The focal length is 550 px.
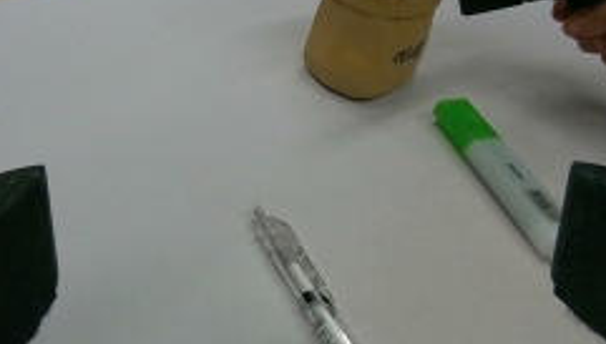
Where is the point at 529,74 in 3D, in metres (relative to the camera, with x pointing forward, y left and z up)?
(0.432, -0.174, 0.076)

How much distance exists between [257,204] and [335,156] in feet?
0.22

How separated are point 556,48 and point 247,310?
38.0 centimetres

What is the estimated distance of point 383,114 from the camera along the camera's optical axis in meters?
0.35

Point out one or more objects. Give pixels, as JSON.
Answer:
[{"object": "clear pen", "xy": [333, 327]}]

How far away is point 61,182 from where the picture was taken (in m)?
0.26

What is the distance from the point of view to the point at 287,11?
443mm

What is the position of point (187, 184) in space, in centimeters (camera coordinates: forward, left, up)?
(27.5, 5.9, -0.6)

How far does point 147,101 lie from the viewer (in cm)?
32.0

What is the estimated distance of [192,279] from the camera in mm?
234

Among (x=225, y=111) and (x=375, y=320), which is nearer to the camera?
(x=375, y=320)

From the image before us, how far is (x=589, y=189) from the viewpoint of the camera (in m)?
0.09

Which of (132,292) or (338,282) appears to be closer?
(132,292)

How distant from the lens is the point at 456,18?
1.600 ft

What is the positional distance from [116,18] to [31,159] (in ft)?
0.53

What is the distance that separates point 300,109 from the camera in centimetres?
34.2

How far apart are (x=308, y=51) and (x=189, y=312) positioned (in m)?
0.20
